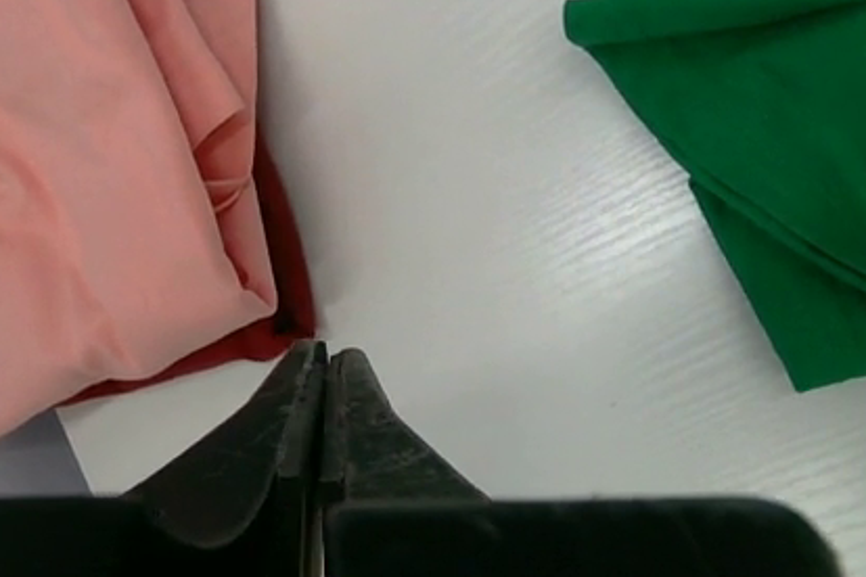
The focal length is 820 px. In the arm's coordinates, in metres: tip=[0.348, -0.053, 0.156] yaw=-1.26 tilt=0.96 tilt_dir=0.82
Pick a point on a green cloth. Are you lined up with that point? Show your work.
Green cloth: at (833, 90)
Spot straight below the gripper: (597, 284)
Offset right in the picture ≈ 0.065 m
Offset up in the picture ≈ 0.057 m
Picture right, in the arm's axes = (cos(yaw), sin(yaw)) = (cos(-1.26), sin(-1.26)) = (0.306, -0.952)
Picture up, in the arm's axes = (-sin(yaw), cos(yaw)) = (0.952, 0.306)
Move = offset right × picture right + offset up × picture up = 0.065 × (0.306, -0.952) + 0.057 × (0.952, 0.306) = (0.074, -0.044) m
New position = tip + move = (0.348, -0.053) + (0.074, -0.044) = (0.422, -0.097) m
Length of the move = √(0.074² + (-0.044)²) = 0.086 m
Lined up (within 0.02 m)? 0.086 ≥ 0.02, so no
